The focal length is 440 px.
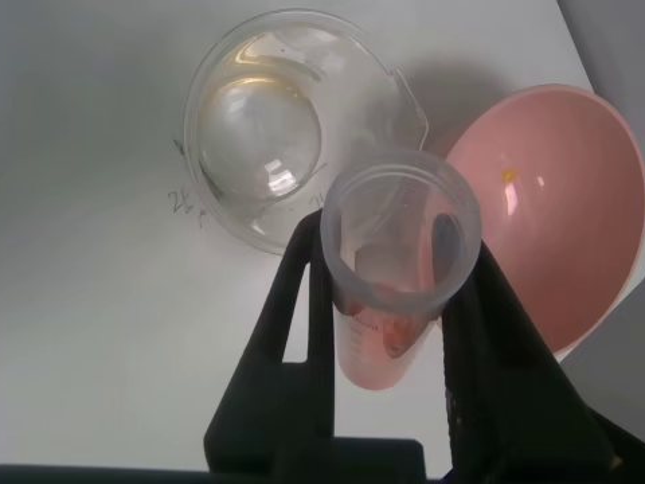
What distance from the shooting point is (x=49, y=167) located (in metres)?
0.218

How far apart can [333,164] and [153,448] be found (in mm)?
199

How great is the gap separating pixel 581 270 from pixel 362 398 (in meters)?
0.167

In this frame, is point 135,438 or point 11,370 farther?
point 135,438

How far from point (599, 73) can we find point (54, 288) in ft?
1.193

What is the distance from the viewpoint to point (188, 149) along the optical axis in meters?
0.233

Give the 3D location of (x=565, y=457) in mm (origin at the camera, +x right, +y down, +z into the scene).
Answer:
(34, 30, 59)

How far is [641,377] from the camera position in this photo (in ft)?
1.706

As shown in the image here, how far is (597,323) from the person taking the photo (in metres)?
0.248

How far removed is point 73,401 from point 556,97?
0.303 m

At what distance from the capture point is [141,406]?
10.05 inches

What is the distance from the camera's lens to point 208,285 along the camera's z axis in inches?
9.91

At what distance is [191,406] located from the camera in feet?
0.865

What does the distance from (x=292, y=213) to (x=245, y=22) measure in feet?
0.339

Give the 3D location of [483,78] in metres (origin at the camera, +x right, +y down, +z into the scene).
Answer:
(0.103, -0.105, 0.275)

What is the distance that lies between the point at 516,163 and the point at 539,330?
0.106 m

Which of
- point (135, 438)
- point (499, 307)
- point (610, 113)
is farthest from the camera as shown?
point (135, 438)

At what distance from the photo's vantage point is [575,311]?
257mm

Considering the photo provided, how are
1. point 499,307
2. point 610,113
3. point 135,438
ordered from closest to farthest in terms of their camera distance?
point 499,307, point 610,113, point 135,438

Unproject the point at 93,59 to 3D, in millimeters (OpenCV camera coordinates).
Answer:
(-109, -87, 214)

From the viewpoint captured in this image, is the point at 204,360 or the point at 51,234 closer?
the point at 51,234

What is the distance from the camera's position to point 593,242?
0.265 m

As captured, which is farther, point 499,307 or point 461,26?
point 461,26
